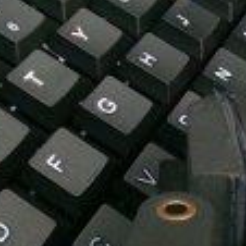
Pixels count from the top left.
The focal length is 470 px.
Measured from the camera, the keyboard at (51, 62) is 0.122 meters away.
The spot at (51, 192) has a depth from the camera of 0.107 meters.
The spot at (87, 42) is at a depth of 0.127 meters.
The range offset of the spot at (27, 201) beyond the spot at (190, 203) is 0.038 meters.
